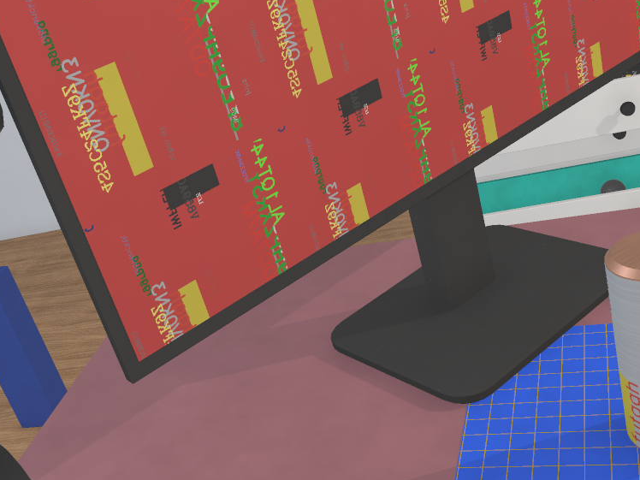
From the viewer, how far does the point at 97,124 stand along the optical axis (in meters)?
0.49

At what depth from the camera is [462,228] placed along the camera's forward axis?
71.1cm

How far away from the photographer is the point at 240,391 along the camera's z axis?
28.34 inches

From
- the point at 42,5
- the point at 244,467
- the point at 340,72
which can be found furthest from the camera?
the point at 244,467

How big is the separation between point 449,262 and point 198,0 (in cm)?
30.6

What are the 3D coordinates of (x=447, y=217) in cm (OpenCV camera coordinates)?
(10.1, -1.8, 69.8)

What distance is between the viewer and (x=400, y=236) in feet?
8.65

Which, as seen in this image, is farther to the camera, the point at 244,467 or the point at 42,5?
the point at 244,467

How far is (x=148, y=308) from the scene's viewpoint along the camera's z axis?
0.53m

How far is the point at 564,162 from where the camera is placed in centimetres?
194.9

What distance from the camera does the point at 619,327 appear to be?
510mm

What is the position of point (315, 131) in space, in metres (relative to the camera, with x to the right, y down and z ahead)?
(-0.003, -0.072, 0.586)

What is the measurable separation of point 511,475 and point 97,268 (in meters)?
0.29

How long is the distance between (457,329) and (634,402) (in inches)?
7.51

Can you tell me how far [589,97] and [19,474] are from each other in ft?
4.84

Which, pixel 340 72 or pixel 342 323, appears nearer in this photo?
pixel 340 72

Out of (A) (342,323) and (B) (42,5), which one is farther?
(A) (342,323)

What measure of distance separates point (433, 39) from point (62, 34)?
0.28 metres

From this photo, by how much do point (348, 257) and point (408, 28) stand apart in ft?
1.02

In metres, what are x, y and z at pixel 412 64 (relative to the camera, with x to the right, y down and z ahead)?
(0.066, -0.125, 0.629)

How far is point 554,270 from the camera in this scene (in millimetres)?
738

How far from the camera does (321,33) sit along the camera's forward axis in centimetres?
57.4

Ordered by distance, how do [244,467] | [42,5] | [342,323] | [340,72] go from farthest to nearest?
[342,323] → [244,467] → [340,72] → [42,5]
